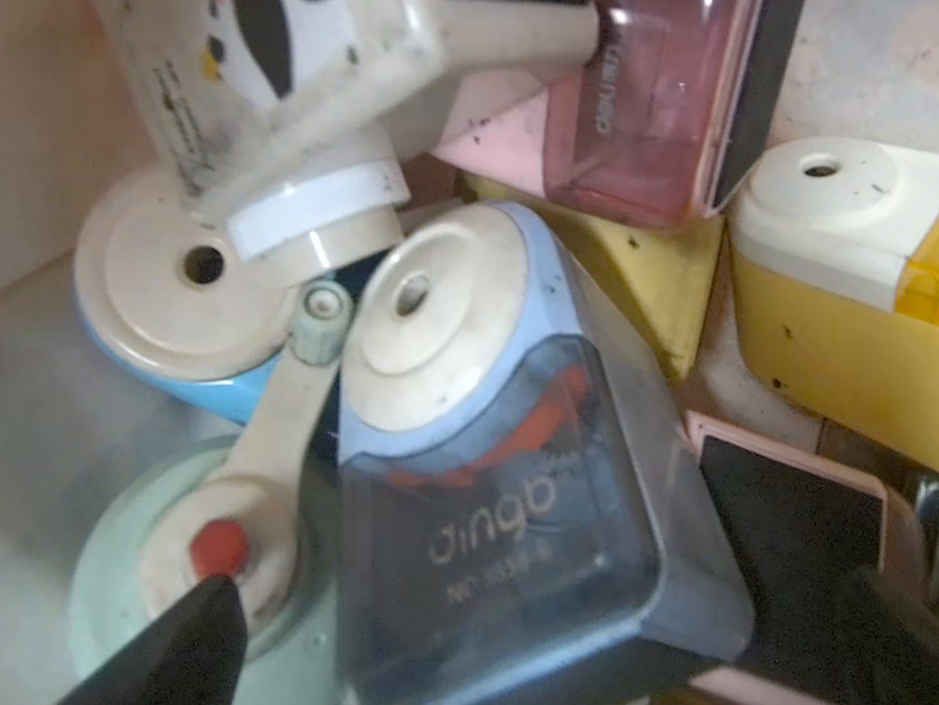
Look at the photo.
- What tool-frame translation puts the tip on the yellow sharpener at pixel (934,279), in centimetres?
= right: 8.3 / up: 3.0 / forward: 5.0
